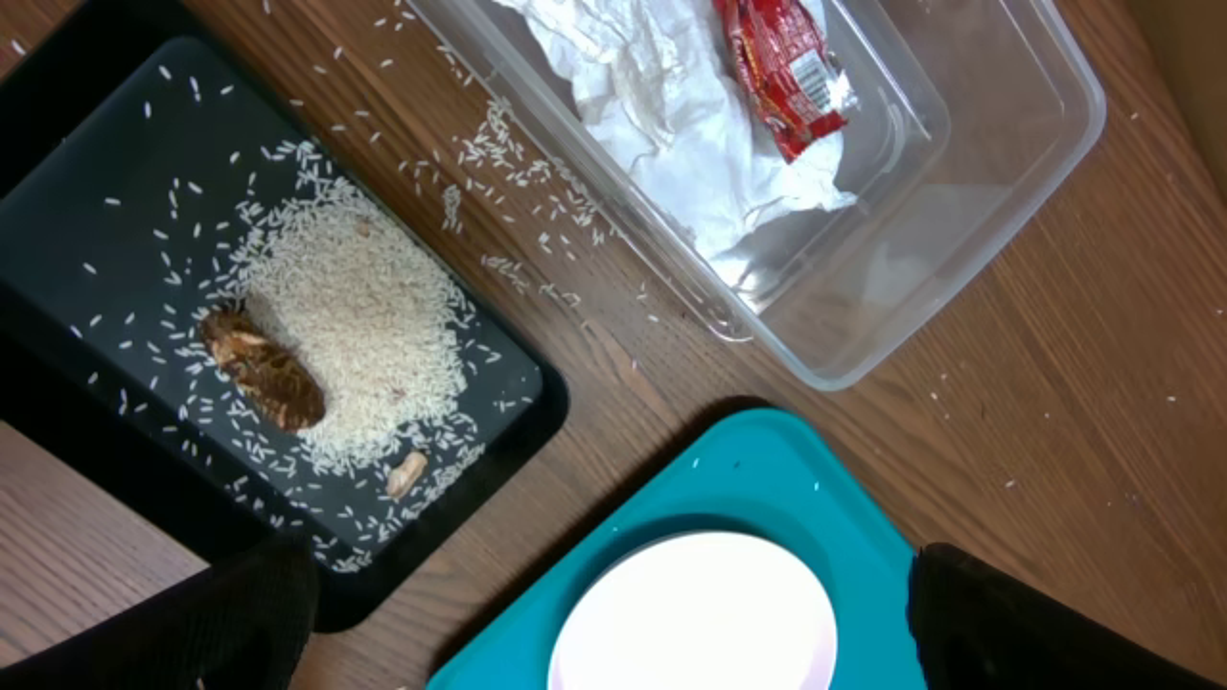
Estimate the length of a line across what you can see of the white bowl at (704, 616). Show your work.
Physical size: about 16.7 cm
Opposite edges: (574, 611), (833, 611)
Size in the image = 833 - 574 = 259 px
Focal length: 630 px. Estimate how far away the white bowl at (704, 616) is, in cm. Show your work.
Distance = focal length * physical size / size in the image = 630 * 16.7 / 259 = 40.6 cm
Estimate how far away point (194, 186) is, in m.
0.292
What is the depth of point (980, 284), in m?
0.395
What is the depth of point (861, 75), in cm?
34.4
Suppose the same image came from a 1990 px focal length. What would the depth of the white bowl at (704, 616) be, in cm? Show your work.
Distance = focal length * physical size / size in the image = 1990 * 16.7 / 259 = 128.3 cm
